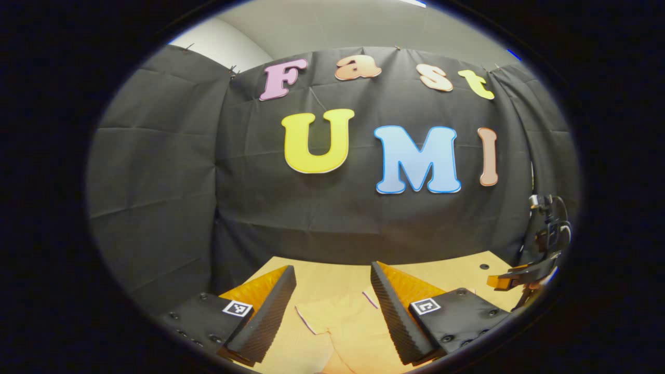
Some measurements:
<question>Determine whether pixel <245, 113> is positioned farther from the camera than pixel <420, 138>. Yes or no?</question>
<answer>yes</answer>
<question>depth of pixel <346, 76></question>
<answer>about 680 mm</answer>
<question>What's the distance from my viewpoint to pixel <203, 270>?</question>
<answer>about 667 mm</answer>
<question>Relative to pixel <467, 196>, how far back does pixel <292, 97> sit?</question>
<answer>about 182 mm</answer>
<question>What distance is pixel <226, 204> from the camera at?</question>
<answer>about 840 mm</answer>
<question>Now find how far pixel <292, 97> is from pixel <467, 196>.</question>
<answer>about 1068 mm</answer>
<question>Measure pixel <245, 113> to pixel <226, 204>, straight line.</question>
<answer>about 639 mm</answer>
